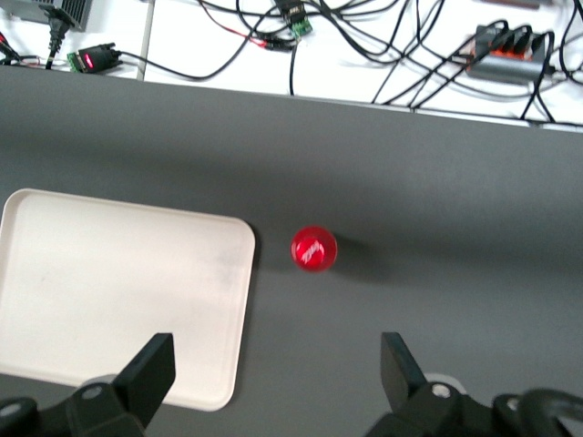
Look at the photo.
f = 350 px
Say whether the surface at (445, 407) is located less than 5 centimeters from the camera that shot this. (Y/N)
N

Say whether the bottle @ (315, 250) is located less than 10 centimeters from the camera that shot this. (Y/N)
N

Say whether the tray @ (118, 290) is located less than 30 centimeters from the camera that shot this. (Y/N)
N

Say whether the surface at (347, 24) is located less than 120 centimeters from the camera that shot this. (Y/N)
Y

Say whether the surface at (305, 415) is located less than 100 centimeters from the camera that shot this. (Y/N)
Y

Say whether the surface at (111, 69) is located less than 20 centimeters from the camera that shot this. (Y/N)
N

